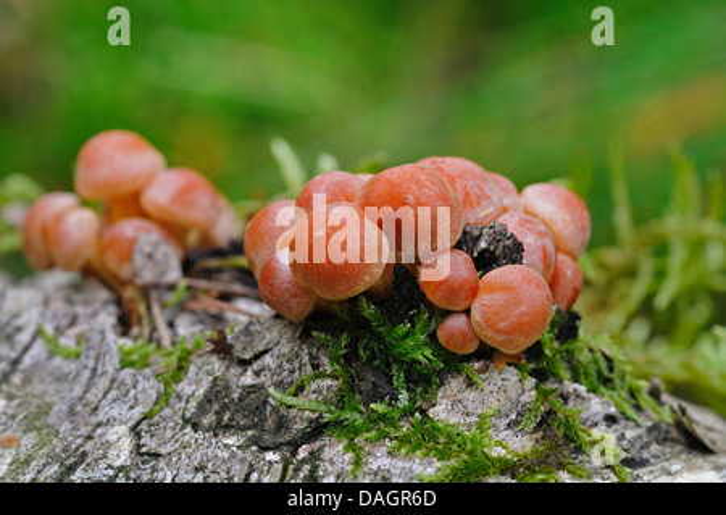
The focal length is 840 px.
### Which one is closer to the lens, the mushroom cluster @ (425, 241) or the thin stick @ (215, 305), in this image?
the mushroom cluster

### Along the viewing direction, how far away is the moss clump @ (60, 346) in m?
0.195 m

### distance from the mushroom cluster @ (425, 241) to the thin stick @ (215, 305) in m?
0.070 m

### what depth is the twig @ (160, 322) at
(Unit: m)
0.199 m

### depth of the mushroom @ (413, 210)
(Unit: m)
0.149 m

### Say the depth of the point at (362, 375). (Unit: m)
0.161 m

